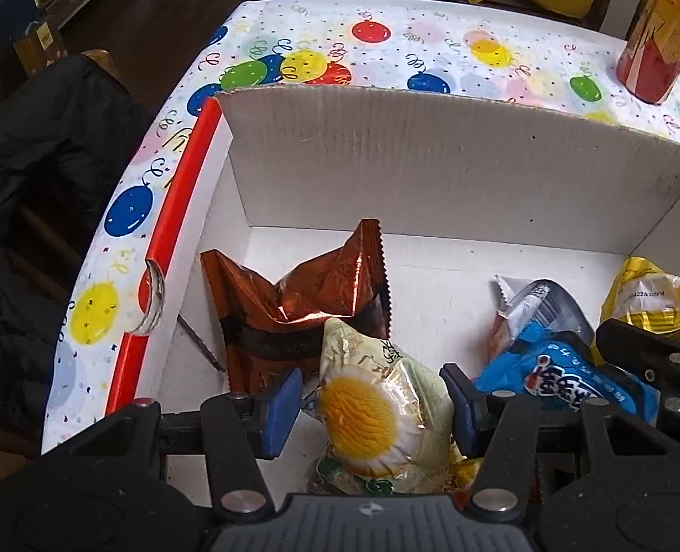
- I'm trying to tell which is farther from the camera, the shiny blue wrapper seen at <563, 378> or pixel <574, 499>.
- Probably the shiny blue wrapper seen at <563, 378>.
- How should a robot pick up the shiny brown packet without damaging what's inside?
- Grip it gently, as squeezing too hard could crush the contents or burst the wrapper.
- Tell me the distance from the viewpoint to the white corrugated cardboard box seen at <432, 165>.
- Approximately 21.7 cm.
- What's the distance to pixel <199, 265> from the camera position?
- Maybe 18.5 cm.
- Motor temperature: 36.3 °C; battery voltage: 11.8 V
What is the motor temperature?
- 36.3 °C
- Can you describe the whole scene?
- An open cardboard box with a white inside and a red edge sits on a table covered in a colourful balloon print. Inside are shiny wrapped packets in brown, pale green, blue, silver and yellow, with a black gripper in front of them. Something dark, like fabric, is off to the left of the table.
- Could you tell me how far apart the black padded jacket seen at <12, 210> and the shiny blue wrapper seen at <563, 378> really are?
- 47.2 cm or so.
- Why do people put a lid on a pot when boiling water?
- The lid traps heat, so the water boils faster.
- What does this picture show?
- A gripper reaches into an open white cardboard box holding several wrapped snacks, on a table with a balloon-patterned cover.
